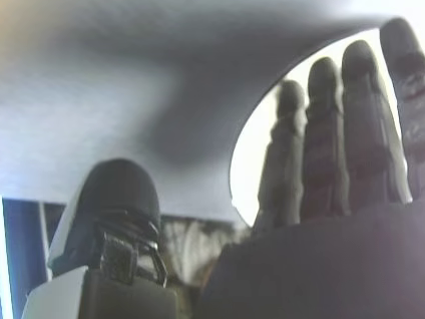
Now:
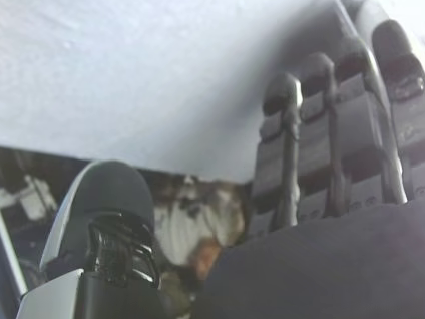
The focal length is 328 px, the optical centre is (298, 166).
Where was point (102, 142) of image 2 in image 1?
[167, 201]
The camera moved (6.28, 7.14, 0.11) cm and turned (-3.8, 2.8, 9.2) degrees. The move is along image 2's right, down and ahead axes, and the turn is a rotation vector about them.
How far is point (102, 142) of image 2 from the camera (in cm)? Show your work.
Match in image 1: (167, 201)
Lens distortion: small
Corrected for the turn = (167, 201) rotated by (3.8, -2.8, -9.2) degrees = (155, 202)
Parallax in y = 202 - 142 = 60 px
Pixels from centre = 202 - 166 = 36 px
Depth = (focal length · move down - pixels from centre · move ahead) / parallax = (328 · 7.14 - 36 · 0.11) / 60 = (2341.92 - 3.96) / 60 = 2337.96 / 60 = 39.0 cm
